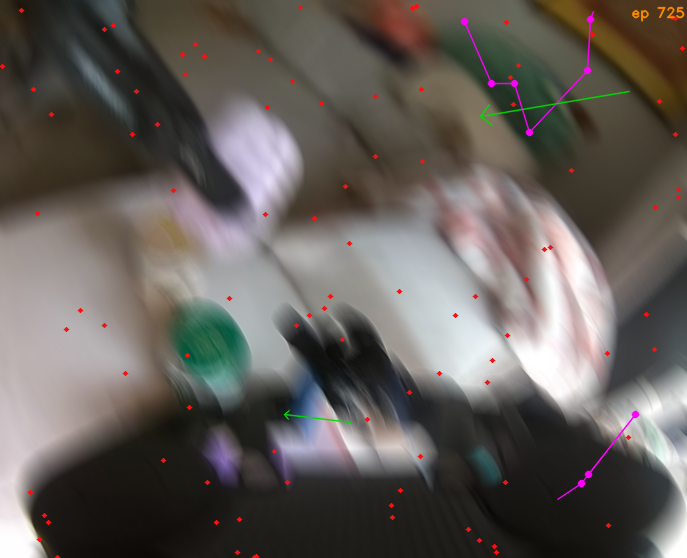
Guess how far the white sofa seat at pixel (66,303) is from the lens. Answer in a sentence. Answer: It's 291 millimetres away.
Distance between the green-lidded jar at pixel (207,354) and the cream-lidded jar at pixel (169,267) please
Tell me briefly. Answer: approx 93 millimetres
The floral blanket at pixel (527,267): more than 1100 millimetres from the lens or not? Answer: No
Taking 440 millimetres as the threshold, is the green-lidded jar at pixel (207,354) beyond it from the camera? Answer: No
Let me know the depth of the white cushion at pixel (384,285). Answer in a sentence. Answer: It's about 378 millimetres away.
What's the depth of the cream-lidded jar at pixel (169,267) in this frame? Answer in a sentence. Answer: I'd say 293 millimetres.
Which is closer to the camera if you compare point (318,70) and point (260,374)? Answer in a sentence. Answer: Point (260,374) is nearer.
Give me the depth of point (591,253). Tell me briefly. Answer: Maybe 560 millimetres.
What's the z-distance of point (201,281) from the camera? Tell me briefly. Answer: Somewhere near 408 millimetres.
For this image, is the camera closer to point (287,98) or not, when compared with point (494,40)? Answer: No
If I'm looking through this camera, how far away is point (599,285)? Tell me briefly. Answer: Roughly 530 millimetres.
